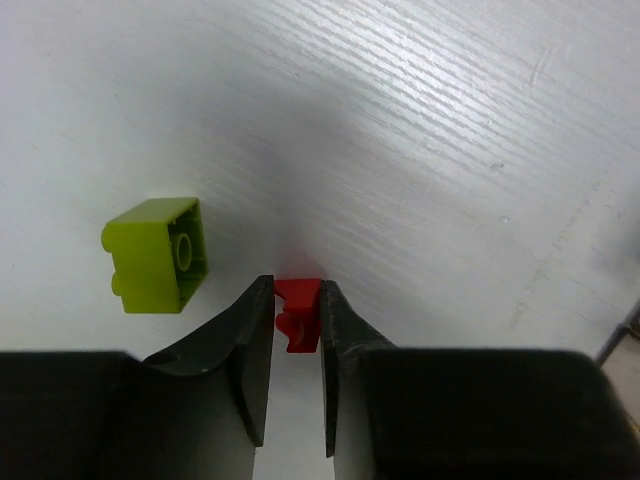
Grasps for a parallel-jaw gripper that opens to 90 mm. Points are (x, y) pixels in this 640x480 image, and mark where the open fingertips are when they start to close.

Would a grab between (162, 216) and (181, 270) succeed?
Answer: No

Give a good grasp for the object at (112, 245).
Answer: [[155, 169], [187, 310]]

